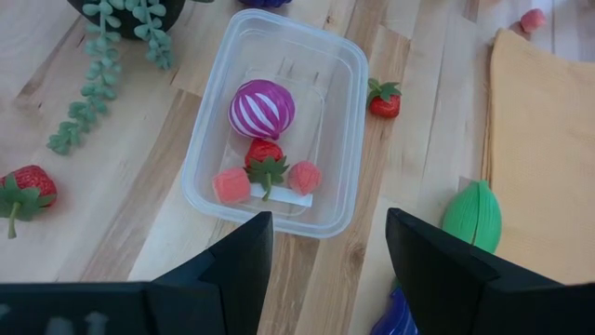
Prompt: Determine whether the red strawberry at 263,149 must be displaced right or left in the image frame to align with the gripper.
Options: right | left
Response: right

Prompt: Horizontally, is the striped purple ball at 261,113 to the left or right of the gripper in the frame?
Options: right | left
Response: left

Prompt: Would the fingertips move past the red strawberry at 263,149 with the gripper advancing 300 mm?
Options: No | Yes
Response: Yes

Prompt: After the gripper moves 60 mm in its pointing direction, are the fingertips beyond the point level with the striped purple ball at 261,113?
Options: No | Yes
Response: No

